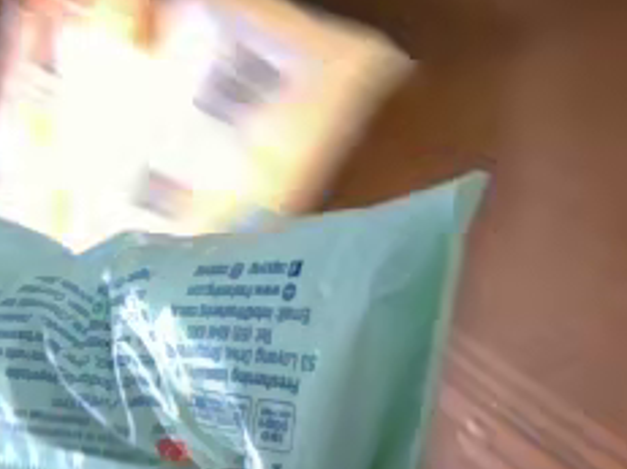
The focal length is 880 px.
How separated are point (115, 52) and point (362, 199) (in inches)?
5.29

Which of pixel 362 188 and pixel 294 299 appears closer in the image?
pixel 294 299

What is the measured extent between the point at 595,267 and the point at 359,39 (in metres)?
0.099

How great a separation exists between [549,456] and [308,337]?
0.181m

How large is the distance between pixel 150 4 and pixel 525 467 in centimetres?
23.0

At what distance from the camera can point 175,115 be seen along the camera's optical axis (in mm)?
285

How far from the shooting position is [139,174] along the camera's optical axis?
308mm

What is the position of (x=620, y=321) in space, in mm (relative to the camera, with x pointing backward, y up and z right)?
(-239, -23, 83)

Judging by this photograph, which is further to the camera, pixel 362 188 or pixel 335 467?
pixel 362 188

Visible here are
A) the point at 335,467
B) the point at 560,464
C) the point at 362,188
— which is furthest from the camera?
the point at 362,188

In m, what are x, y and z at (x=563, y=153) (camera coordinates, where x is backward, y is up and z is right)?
(-0.252, 0.024, 0.072)

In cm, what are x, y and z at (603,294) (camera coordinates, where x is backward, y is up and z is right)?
(-24.2, -1.6, 8.0)

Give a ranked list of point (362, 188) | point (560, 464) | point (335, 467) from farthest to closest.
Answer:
point (362, 188) > point (560, 464) > point (335, 467)

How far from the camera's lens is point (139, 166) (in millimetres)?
308

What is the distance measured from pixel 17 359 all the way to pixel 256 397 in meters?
0.057

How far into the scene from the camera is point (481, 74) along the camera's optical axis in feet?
0.897

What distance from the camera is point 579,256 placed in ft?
0.814

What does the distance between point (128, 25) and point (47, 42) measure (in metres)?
0.069

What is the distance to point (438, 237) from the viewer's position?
0.094 metres

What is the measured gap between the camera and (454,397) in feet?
0.911

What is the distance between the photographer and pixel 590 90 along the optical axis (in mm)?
246

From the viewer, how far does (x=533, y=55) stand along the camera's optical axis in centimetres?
26.0
